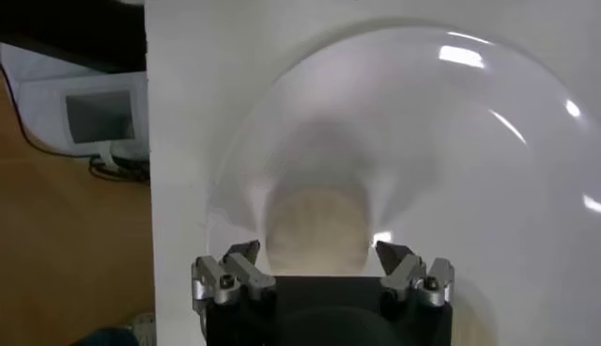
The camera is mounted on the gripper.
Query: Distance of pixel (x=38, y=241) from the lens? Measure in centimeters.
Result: 102.2
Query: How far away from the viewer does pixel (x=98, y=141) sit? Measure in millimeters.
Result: 790
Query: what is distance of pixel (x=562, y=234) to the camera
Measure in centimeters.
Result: 25.0
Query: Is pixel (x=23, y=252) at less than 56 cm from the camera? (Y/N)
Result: N
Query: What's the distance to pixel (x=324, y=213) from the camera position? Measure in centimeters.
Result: 26.8
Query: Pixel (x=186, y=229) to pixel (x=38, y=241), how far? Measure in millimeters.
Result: 1108
